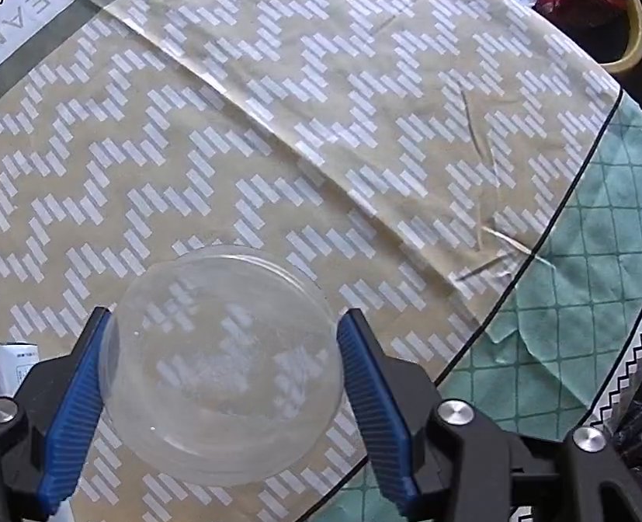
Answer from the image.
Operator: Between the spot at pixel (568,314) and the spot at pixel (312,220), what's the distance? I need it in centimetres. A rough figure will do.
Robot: Around 15 cm
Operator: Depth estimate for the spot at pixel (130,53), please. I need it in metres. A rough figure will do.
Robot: Around 0.23 m
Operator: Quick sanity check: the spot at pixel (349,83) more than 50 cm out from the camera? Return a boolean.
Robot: False
